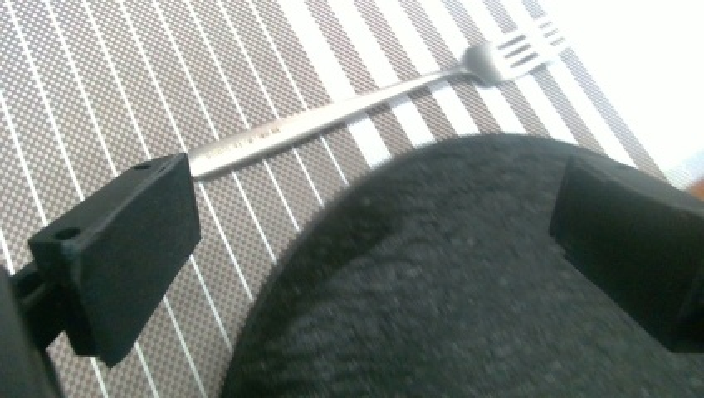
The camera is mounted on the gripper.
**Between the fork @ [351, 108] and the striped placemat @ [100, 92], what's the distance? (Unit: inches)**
3.7

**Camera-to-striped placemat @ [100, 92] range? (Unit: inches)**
5.2

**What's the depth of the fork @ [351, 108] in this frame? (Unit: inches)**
5.9

